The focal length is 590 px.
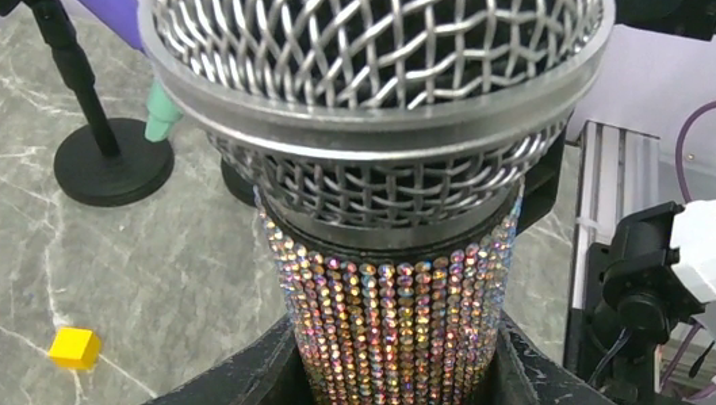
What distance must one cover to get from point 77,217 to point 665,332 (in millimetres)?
538

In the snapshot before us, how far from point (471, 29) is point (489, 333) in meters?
0.056

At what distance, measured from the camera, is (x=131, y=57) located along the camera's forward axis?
735 mm

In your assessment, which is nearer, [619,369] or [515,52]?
[515,52]

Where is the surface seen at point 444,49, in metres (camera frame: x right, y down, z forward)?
(0.008, -0.013, 0.052)

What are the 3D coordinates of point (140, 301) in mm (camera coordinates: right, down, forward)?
(-190, 88, 537)

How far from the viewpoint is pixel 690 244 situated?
38.5cm

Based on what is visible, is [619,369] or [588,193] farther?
[588,193]

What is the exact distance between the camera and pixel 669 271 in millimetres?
394

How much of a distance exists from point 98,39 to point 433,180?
782 mm

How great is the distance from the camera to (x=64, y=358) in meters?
0.480

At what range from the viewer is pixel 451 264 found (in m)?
0.073

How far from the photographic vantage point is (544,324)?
53.3 cm

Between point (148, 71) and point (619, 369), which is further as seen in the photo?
point (148, 71)

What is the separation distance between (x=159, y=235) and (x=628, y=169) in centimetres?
51.7

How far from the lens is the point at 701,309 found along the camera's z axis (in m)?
0.401

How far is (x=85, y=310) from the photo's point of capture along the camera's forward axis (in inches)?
20.86
